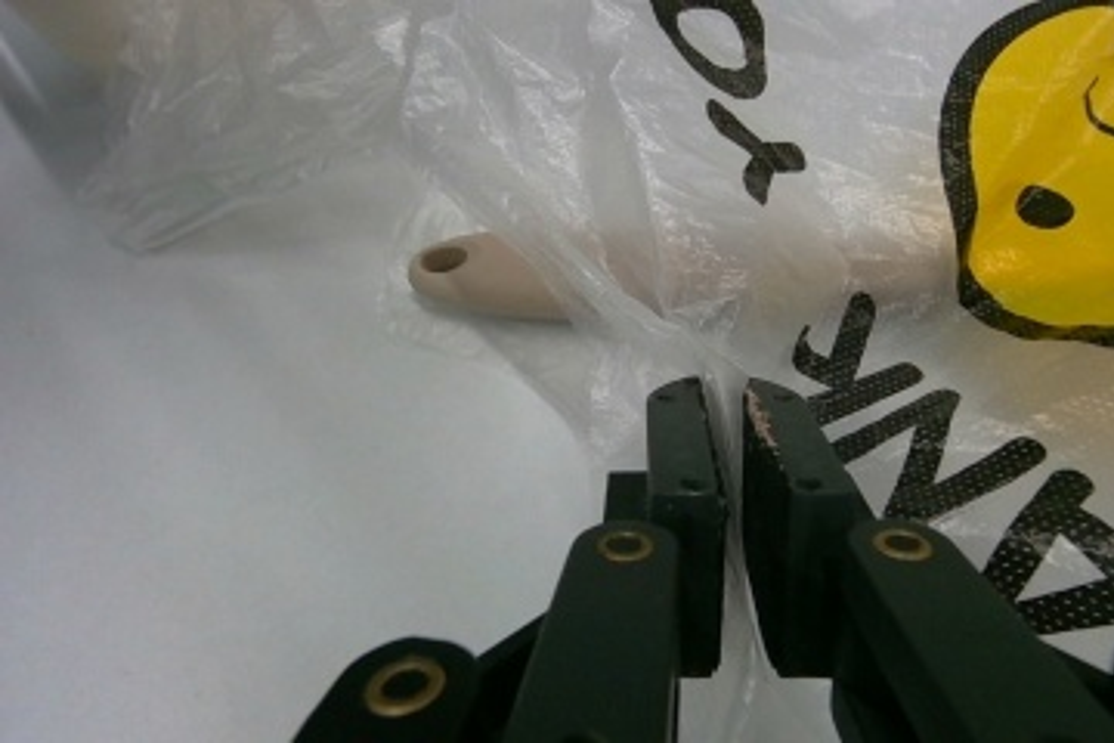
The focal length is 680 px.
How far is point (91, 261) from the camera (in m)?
0.192
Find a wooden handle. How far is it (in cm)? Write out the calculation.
Location: (478, 280)
Endpoints: (409, 267), (542, 280)
Size in pixels = sqrt((542 - 409)**2 + (280 - 267)**2) = 134 px
Actual size ~ 3.3 cm
Depth = focal length * actual size / size in pixels = 680 * 3.3 / 134 = 16.7 cm
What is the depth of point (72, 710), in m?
0.135
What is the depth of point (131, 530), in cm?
15.2
